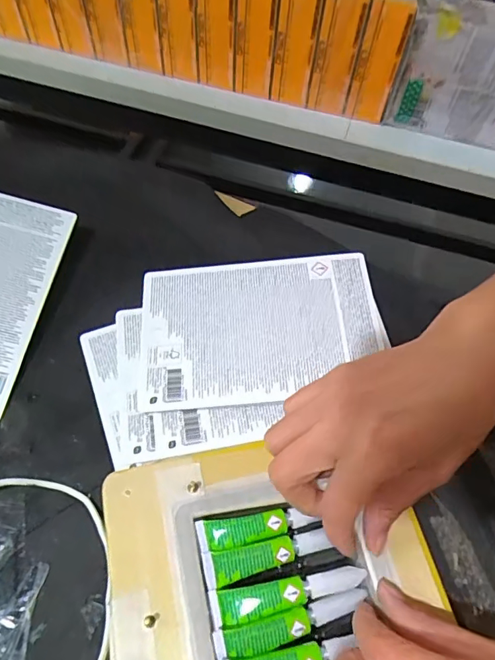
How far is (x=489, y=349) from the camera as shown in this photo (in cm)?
23.6

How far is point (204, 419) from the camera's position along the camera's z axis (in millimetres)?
321

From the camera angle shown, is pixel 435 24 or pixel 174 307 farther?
pixel 435 24

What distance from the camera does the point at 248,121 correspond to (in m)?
0.499

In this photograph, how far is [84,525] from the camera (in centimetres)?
29.4

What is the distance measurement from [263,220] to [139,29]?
0.236 meters

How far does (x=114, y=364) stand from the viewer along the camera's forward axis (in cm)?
34.4

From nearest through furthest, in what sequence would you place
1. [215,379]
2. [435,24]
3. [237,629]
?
[237,629] → [215,379] → [435,24]

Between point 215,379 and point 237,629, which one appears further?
point 215,379

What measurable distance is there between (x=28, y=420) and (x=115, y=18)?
1.316 ft

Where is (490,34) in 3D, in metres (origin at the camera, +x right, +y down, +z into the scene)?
(0.201, -0.246, 0.403)

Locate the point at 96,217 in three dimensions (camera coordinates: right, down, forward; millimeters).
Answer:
(-128, -96, 416)

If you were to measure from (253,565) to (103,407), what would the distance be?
0.144 metres

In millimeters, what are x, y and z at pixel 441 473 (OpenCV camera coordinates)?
(94, 69, 235)

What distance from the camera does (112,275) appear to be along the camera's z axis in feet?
1.280

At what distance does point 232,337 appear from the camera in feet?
1.128

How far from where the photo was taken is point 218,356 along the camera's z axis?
1.109 ft

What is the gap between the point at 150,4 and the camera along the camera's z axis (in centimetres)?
46.1

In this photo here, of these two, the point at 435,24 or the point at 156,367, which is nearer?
the point at 156,367

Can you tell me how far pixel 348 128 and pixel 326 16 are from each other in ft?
0.326

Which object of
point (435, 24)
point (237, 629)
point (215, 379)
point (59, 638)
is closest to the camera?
point (237, 629)

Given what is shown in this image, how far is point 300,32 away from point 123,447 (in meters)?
0.406

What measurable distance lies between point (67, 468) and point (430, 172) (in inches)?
16.68
